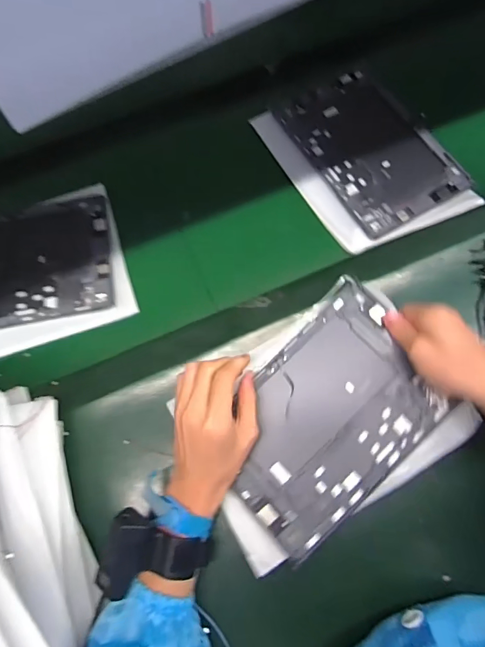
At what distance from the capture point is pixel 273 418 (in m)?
0.453

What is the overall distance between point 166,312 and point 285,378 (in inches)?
6.58

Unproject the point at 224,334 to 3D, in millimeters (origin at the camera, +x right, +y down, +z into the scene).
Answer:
(-21, 13, 495)

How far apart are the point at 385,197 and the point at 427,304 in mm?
192

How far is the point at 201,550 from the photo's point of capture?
1.278 feet

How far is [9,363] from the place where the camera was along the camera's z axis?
45.5 cm

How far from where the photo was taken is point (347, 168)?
56.3cm

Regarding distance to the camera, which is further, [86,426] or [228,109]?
[228,109]

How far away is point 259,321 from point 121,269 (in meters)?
0.190

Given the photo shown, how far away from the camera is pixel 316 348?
456mm

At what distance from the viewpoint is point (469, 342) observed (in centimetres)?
39.2

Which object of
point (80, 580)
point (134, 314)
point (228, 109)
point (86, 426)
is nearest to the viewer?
point (80, 580)

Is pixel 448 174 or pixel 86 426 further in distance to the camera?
pixel 448 174

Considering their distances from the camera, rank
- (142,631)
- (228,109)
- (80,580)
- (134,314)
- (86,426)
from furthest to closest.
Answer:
1. (228,109)
2. (134,314)
3. (86,426)
4. (80,580)
5. (142,631)

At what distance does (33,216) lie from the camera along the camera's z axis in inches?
21.89

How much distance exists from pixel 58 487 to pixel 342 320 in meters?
0.340

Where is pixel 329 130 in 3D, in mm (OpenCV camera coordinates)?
(123, -274, 586)

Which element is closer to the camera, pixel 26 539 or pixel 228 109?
pixel 26 539

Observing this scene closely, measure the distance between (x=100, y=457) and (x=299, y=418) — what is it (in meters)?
0.216

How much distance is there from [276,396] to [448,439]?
0.183 metres

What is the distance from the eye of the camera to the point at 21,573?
1.151 feet

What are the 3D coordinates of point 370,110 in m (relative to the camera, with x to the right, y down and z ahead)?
(0.184, -0.305, 0.592)

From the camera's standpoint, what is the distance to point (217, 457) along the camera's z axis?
1.255ft
